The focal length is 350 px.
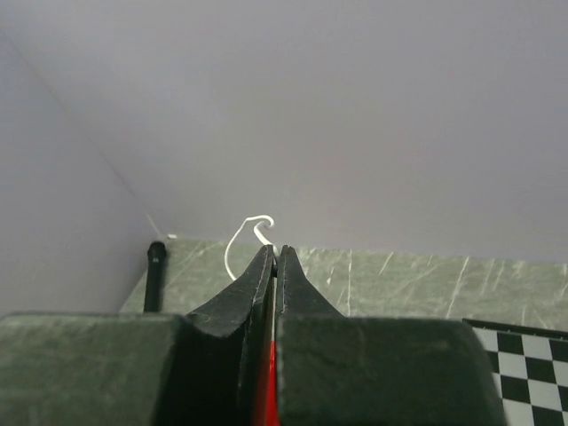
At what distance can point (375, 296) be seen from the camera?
702 millimetres

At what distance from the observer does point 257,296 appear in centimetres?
9.0

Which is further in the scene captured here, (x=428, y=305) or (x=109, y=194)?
(x=109, y=194)

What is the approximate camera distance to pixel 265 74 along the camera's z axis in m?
0.567

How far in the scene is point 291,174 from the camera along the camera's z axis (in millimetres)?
711

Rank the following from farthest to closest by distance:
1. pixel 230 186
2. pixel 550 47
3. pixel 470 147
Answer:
pixel 230 186 > pixel 470 147 > pixel 550 47

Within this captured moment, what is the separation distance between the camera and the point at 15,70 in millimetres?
686

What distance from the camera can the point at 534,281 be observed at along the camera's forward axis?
0.632 metres

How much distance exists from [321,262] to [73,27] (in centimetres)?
66.6

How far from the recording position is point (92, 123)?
31.16 inches

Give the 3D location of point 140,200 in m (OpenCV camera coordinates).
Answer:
(-0.413, -0.030, 0.957)

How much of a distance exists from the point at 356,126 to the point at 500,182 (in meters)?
0.256

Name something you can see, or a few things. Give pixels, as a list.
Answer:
- white cable (233,238)

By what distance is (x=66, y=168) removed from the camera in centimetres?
78.3

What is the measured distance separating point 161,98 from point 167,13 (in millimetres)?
166

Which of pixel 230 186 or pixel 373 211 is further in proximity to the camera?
pixel 230 186

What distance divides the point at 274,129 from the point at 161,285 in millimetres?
517

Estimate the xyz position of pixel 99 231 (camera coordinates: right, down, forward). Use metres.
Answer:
(-0.475, 0.050, 0.863)
